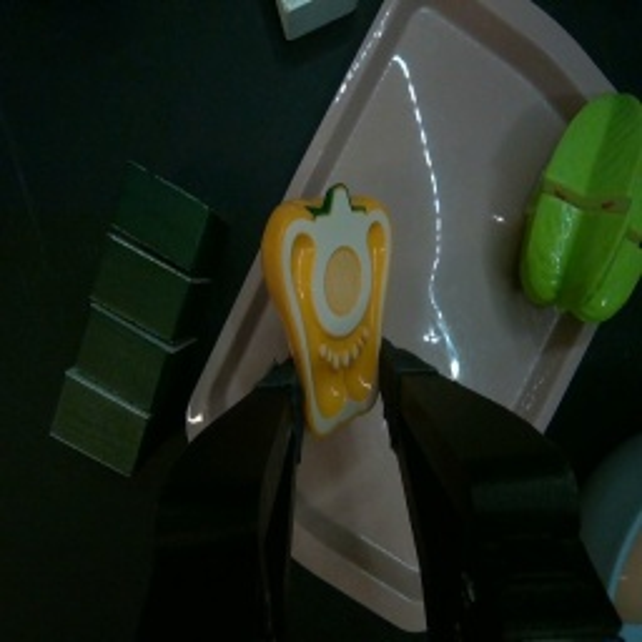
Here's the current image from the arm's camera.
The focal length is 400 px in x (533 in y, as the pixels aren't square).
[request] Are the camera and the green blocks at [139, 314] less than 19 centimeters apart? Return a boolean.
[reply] true
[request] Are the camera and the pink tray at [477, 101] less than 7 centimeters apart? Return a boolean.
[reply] false
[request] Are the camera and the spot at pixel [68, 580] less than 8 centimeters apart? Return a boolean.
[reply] false
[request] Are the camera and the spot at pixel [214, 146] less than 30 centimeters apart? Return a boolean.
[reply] true
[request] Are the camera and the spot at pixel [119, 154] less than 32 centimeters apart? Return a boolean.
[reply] true
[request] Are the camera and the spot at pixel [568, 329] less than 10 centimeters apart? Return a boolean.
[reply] false
